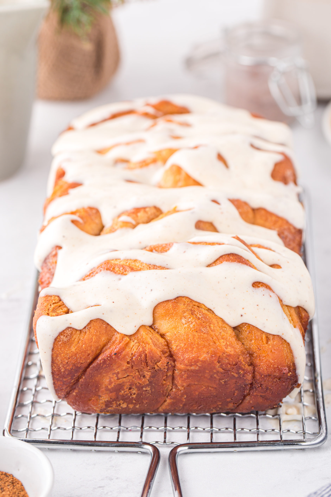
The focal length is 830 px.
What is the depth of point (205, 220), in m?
0.39
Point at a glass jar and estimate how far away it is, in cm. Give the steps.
Pixel: (263, 71)
Endpoints: (222, 38), (313, 110)
Size in pixels = sqrt((313 - 222)^2 + (110 - 38)^2) = 116 px
Real size ≈ 7.6 cm
Distance = focal length * real size / size in pixels = 830 * 7.6 / 116 = 54.4 cm
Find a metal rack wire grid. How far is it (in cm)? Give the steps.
Pixel: (159, 426)
Endpoints: (15, 414), (317, 421)
Size in pixels = sqrt((317 - 15)^2 + (421 - 414)^2) = 302 px
Real size ≈ 13.4 cm
Distance = focal length * real size / size in pixels = 830 * 13.4 / 302 = 36.8 cm
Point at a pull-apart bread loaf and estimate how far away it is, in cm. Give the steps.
Pixel: (172, 261)
Endpoints: (172, 97), (172, 410)
Size in pixels = 410 - 97 = 313 px
Real size ≈ 13.9 cm
Distance = focal length * real size / size in pixels = 830 * 13.9 / 313 = 36.9 cm
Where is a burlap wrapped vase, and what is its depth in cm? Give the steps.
Pixel: (76, 59)
Endpoints: (37, 89), (113, 29)
Size in pixels = sqrt((113 - 37)^2 + (89 - 29)^2) = 97 px
Real size ≈ 6.7 cm
Distance = focal length * real size / size in pixels = 830 * 6.7 / 97 = 57.3 cm
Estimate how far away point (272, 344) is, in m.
0.35
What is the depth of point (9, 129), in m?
0.50
